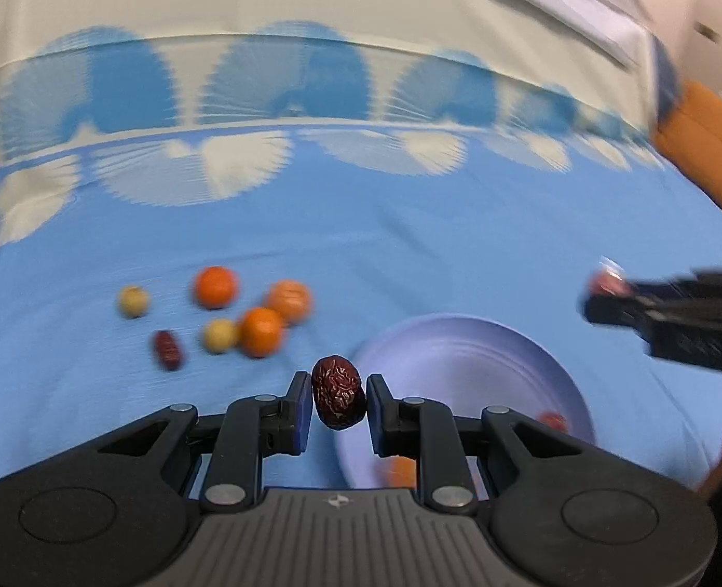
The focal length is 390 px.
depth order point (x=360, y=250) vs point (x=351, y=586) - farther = Point (x=360, y=250)
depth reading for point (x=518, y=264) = 42 cm
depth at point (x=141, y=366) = 26 cm
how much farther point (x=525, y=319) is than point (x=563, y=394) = 8 cm
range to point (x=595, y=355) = 34 cm
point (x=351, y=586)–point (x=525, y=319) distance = 36 cm
